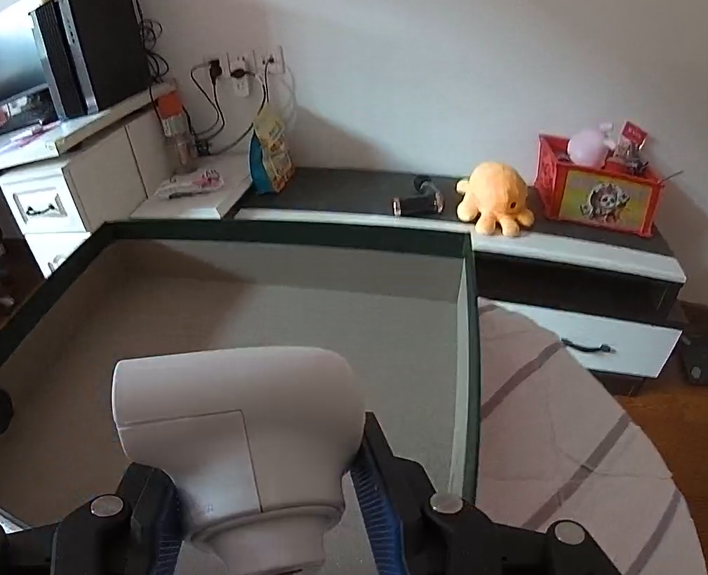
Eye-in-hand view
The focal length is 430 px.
- the bedcover at (562, 433) z-depth: 21.0cm
- the box at (471, 370) distance from viewpoint: 19.3cm
- far object pixel (230, 3) vs the white desk at (50, 181): Pixel (230, 3)
- camera-to-low dark cabinet at (597, 258) distance: 89.6cm
